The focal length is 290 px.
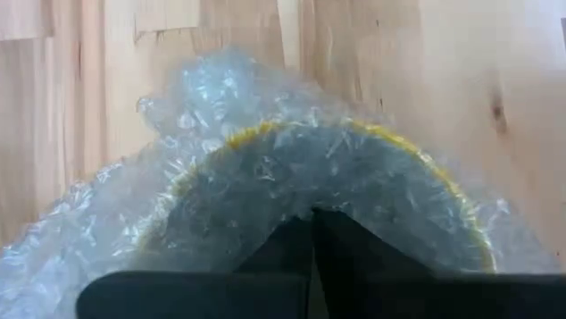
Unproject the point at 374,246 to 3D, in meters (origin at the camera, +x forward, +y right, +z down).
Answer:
(0.068, 0.022, 0.021)

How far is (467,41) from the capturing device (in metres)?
0.171

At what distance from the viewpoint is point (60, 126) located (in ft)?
0.512

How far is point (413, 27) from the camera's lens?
170 millimetres

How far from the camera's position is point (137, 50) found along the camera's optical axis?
0.524 feet

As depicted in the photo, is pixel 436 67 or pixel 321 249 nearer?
pixel 321 249

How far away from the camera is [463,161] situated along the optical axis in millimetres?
168

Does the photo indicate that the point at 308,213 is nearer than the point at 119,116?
Yes

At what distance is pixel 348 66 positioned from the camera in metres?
0.167

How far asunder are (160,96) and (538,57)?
0.224 meters

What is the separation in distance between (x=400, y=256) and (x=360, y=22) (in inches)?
5.75

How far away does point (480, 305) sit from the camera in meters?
0.035

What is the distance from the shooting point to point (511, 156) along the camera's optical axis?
16.9 cm

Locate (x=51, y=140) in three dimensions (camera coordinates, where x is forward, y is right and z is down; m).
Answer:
(0.155, -0.126, -0.010)

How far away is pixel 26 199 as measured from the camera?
0.154m

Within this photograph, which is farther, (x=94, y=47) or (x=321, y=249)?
(x=94, y=47)

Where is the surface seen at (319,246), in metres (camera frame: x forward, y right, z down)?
(0.090, 0.011, 0.027)

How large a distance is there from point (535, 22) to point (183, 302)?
0.779ft

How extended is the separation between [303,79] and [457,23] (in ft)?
0.326

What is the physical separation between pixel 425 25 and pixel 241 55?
11.0 cm

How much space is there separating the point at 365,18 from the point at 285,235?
14.6cm
